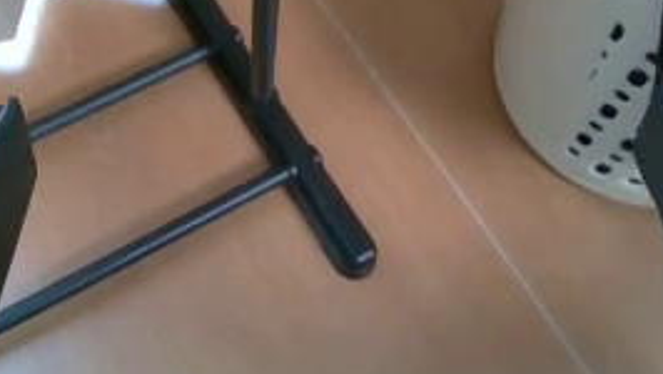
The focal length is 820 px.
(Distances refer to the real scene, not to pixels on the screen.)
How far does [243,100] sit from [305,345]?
258mm

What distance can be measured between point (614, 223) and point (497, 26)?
25.7 centimetres

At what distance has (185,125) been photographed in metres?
0.854

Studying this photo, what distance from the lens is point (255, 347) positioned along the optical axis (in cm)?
77.1

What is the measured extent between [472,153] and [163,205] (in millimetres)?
329

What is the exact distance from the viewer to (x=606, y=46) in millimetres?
626

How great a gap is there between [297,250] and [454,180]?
0.599 feet

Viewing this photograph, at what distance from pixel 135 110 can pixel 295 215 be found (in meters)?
0.206

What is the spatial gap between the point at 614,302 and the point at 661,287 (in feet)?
0.170

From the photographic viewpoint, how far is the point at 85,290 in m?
0.773

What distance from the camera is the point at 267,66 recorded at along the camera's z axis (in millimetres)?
763

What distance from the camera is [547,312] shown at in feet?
2.673

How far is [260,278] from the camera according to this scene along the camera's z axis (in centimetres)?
79.8

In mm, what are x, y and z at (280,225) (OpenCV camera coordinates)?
(-53, 39, 821)

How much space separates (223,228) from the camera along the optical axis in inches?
32.11

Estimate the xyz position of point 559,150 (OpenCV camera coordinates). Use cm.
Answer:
(22.2, -3.6, 81.5)

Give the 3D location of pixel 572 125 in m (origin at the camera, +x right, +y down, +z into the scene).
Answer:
(0.220, -0.057, 0.763)

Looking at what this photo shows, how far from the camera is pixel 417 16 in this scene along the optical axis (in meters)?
0.937
